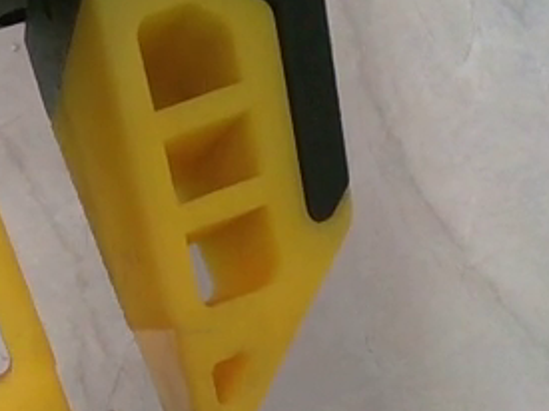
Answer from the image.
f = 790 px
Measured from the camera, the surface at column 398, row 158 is 408 mm away.
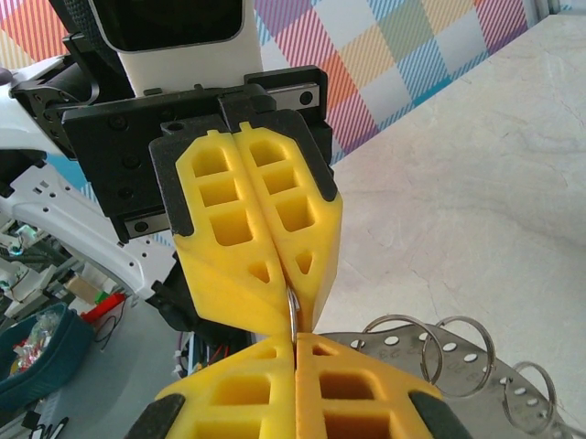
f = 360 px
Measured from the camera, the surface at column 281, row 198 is 106 mm away.
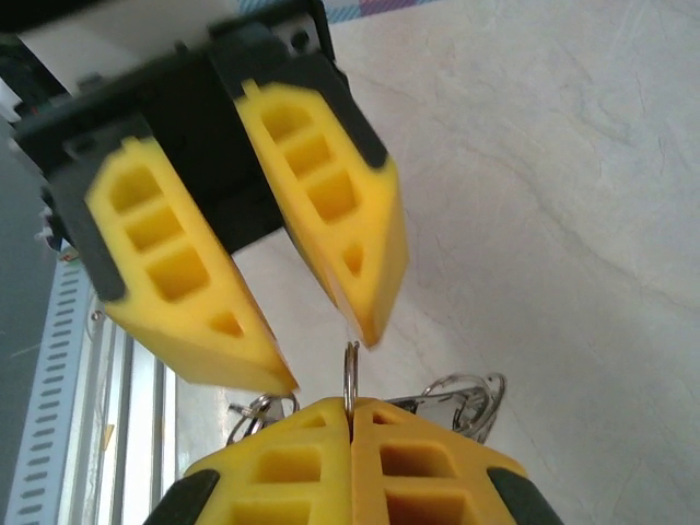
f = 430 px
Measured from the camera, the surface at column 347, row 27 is 585 mm away.
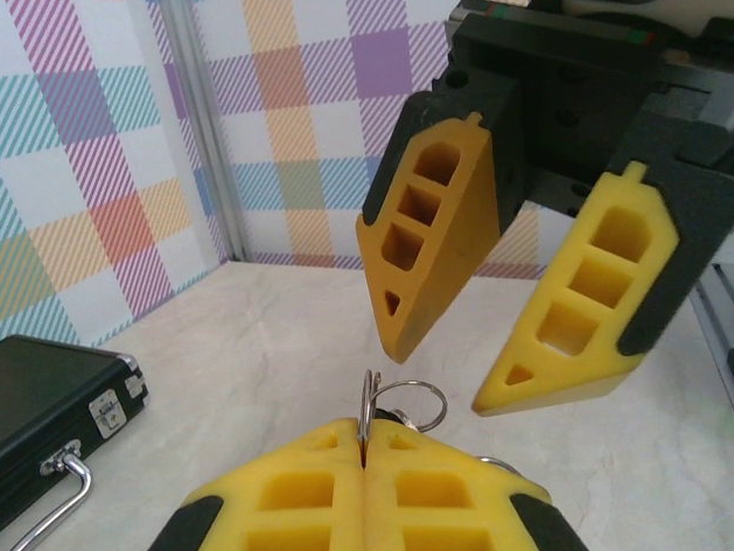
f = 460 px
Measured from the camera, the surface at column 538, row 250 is 692 mm away.
